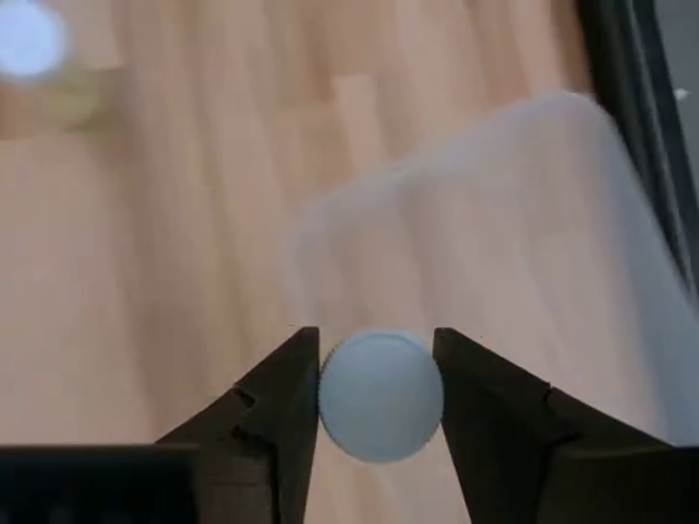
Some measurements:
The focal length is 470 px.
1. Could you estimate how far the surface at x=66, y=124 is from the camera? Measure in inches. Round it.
Approx. 8 inches
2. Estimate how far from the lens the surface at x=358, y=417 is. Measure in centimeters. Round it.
Approx. 9 centimeters
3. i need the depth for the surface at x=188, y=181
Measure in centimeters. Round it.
Approx. 22 centimeters
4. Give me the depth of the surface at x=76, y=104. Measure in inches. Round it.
Approx. 8 inches
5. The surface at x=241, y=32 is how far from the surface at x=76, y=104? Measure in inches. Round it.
Approx. 3 inches
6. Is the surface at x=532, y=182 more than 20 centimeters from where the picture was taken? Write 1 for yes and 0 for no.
1
